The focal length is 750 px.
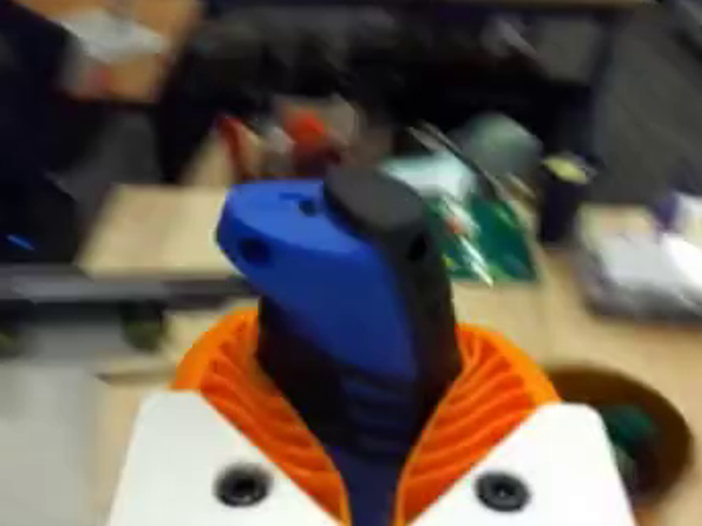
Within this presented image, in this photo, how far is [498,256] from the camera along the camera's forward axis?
2.653ft

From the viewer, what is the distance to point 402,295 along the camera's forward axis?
139 mm

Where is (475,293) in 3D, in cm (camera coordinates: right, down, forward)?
(12.7, 3.2, 76.6)

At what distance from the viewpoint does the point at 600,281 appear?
0.761m

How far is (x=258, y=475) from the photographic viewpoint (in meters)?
0.116

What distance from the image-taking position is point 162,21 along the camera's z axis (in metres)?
1.467

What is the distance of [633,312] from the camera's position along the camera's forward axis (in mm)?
758

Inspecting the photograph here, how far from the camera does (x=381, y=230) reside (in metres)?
0.136

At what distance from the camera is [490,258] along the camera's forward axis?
0.805 metres

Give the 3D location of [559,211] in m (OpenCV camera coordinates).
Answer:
(0.232, -0.057, 0.837)

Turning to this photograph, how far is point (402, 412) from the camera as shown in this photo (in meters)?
0.148
